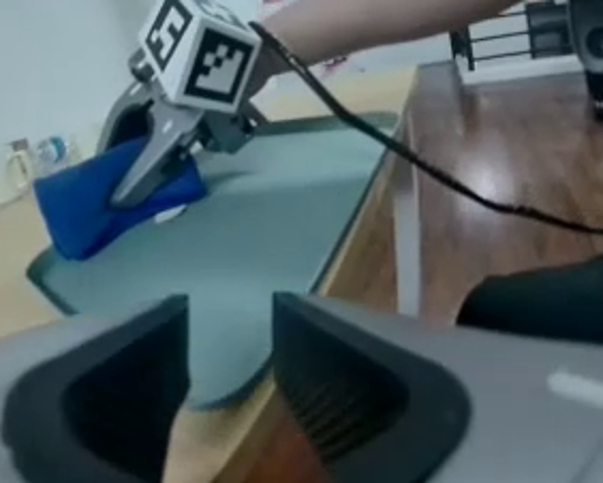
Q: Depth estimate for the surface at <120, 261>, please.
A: 235 millimeters
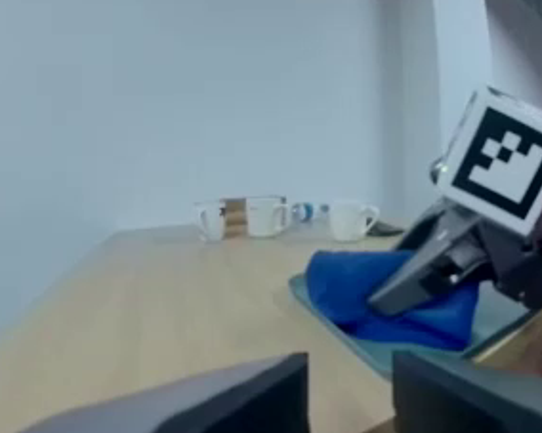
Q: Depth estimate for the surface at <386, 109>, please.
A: 1261 millimeters
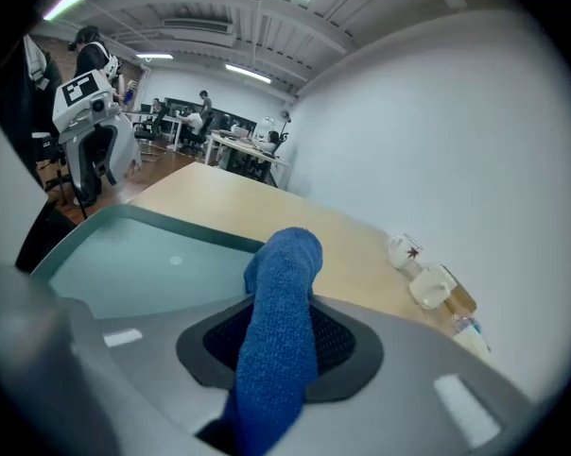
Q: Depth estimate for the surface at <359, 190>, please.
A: 1029 millimeters
